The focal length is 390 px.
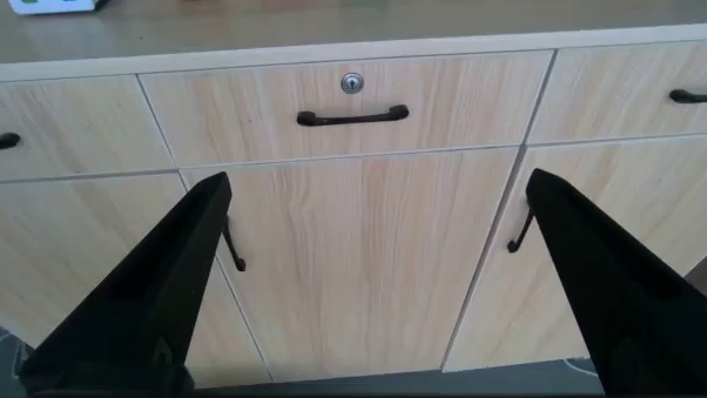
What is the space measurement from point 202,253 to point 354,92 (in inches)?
14.18

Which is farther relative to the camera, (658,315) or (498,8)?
(498,8)

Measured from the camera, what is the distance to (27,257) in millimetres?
614

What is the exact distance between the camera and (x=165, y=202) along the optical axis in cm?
53.2

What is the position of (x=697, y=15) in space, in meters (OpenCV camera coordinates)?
(0.383, -0.205, 0.427)

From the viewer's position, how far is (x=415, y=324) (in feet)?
2.936

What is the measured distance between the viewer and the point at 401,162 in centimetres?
51.8

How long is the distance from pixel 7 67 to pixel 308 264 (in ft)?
1.522

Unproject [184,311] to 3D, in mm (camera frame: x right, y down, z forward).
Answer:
(-38, 26, 87)

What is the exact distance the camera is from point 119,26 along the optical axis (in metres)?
0.442

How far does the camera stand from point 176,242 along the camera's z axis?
3.57 inches

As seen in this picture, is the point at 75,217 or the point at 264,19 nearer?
the point at 264,19

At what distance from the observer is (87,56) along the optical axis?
1.284 ft

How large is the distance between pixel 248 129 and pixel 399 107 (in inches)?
7.03

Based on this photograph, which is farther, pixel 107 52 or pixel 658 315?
pixel 107 52

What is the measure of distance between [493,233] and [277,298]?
420mm

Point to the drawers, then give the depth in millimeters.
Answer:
(449, 105), 458 millimeters

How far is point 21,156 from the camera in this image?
1.510ft
